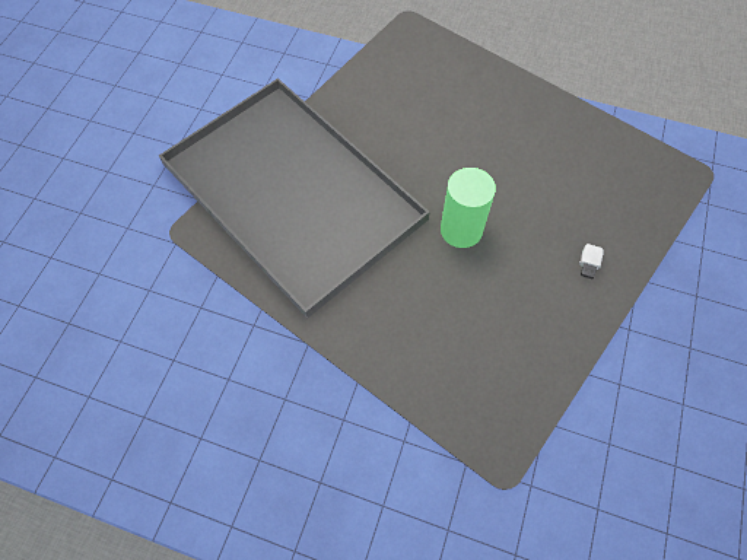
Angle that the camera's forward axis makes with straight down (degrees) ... 26
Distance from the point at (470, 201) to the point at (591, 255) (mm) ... 138
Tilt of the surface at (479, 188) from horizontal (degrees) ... 0
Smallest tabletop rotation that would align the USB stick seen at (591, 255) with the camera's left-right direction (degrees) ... 70
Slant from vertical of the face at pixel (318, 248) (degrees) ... 90
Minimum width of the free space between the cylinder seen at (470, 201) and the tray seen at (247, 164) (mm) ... 13
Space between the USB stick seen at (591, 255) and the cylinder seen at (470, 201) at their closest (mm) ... 96
